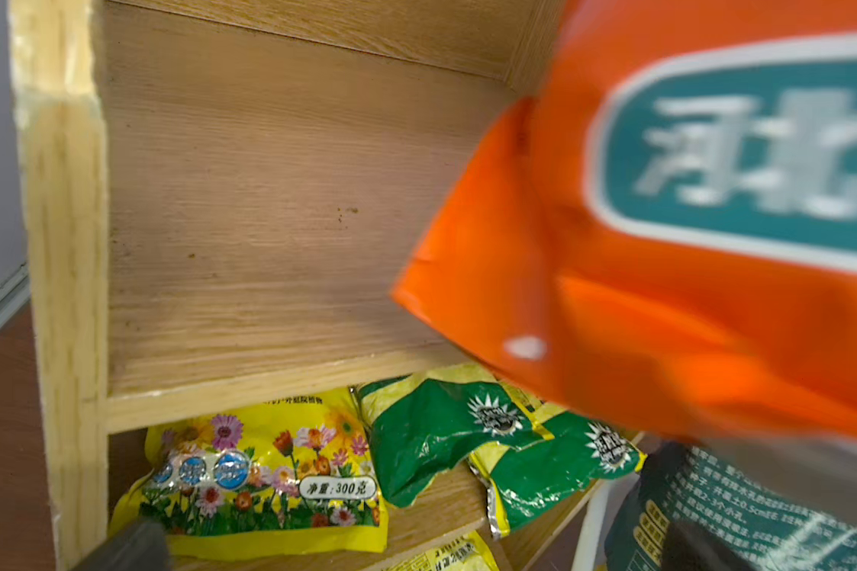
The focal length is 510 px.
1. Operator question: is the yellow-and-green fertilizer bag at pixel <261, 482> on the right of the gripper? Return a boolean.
false
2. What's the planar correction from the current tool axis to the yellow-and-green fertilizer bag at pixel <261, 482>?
left 6.6 cm; down 11.8 cm
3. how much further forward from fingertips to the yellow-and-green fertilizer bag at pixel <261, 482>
approx. 9.7 cm
